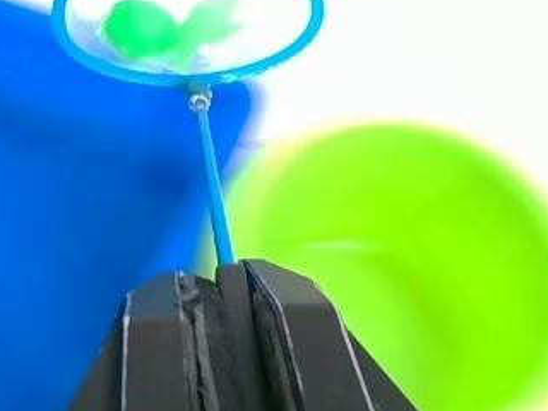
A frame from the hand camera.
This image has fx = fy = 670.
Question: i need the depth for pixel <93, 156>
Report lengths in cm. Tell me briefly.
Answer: 28.7 centimetres or so.

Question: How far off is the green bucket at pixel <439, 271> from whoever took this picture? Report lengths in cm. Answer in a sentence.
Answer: It's about 25.3 centimetres away.

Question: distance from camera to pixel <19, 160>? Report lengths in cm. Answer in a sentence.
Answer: I'd estimate 28.3 centimetres.

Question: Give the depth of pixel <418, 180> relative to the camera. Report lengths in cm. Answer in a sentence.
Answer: That's 24.6 centimetres.

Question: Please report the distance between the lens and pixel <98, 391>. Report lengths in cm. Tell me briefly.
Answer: Roughly 6.3 centimetres from the viewpoint.

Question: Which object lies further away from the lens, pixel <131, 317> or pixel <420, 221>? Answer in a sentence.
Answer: Pixel <420, 221> is further.

